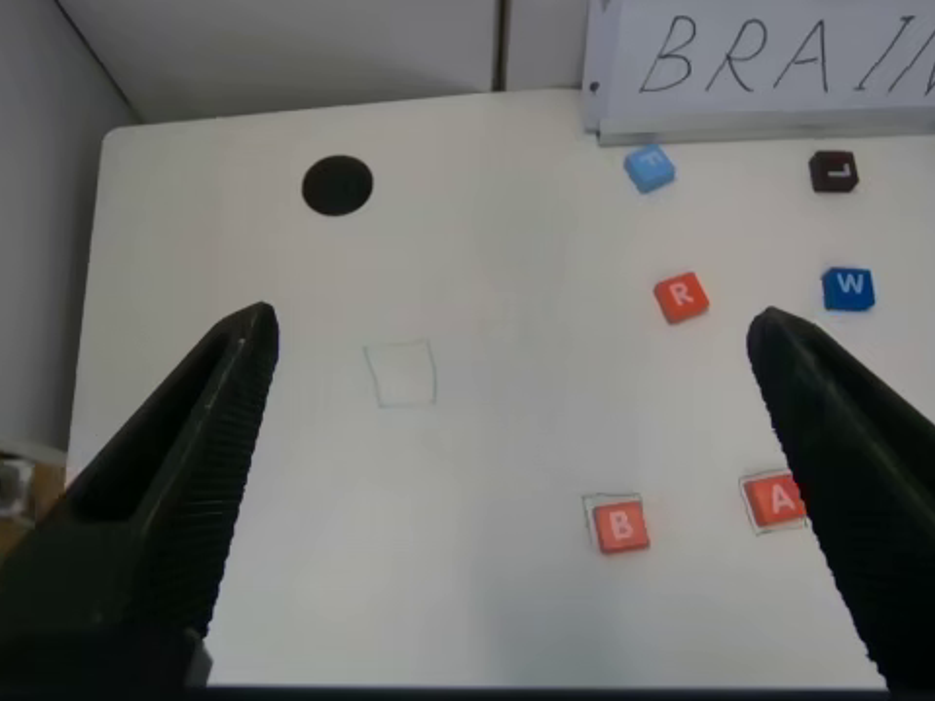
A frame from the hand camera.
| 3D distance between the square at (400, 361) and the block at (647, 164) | 25.1 cm |
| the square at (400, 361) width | 4.5 cm |
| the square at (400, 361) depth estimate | 46.3 cm |
